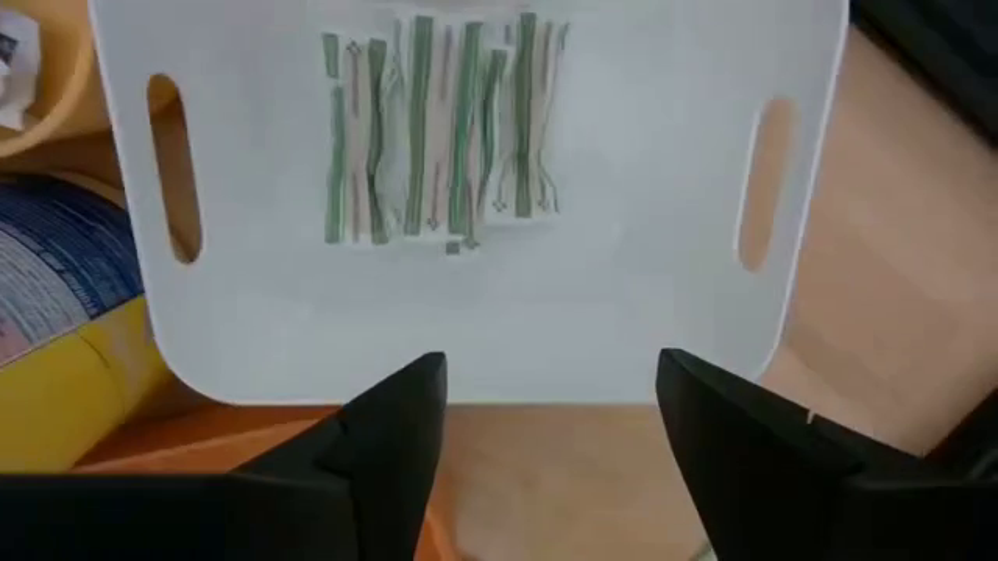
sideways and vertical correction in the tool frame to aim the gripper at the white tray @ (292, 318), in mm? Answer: Left 105 mm, down 39 mm
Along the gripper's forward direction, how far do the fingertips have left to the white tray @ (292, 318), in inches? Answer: 4.4 in
